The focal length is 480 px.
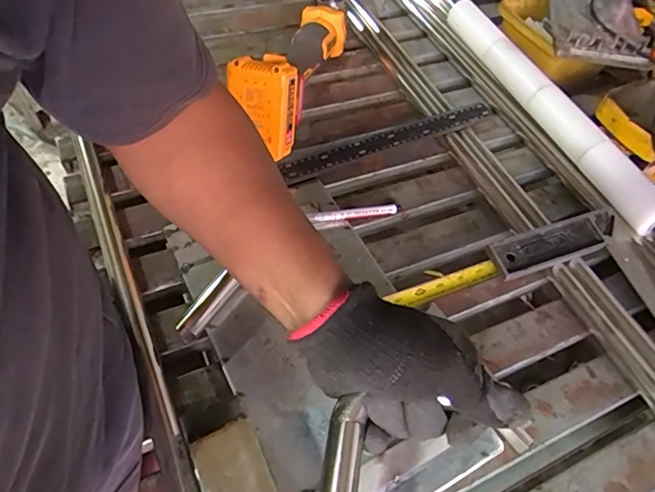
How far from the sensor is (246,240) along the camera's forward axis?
337mm

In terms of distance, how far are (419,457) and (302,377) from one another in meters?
0.131

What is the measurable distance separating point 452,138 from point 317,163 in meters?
0.194

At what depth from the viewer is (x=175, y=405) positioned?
0.442 metres

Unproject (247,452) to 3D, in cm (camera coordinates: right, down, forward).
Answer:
(-5.9, 15.3, 35.5)

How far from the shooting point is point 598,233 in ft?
1.774

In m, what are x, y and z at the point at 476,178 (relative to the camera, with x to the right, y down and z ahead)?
(0.201, -0.091, 0.643)

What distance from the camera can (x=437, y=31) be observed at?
85.0cm

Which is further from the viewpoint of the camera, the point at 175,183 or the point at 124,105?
the point at 175,183

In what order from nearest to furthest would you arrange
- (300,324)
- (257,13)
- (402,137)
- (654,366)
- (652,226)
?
(300,324)
(654,366)
(652,226)
(402,137)
(257,13)

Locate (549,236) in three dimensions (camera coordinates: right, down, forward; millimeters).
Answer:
(255, -11, 541)

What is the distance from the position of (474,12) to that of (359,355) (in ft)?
2.252

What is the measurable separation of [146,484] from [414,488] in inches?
8.97

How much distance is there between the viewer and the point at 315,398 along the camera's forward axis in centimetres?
45.5

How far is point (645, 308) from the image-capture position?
0.524m

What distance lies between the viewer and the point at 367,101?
752 millimetres

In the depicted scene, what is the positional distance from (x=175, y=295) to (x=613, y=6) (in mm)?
764

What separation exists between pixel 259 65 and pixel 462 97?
33.7 cm

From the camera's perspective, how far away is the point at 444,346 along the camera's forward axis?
0.294 meters

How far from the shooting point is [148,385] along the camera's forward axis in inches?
17.04

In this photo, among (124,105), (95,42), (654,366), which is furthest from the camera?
(654,366)

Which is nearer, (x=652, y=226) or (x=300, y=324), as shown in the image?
(x=300, y=324)

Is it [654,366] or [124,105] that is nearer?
[124,105]
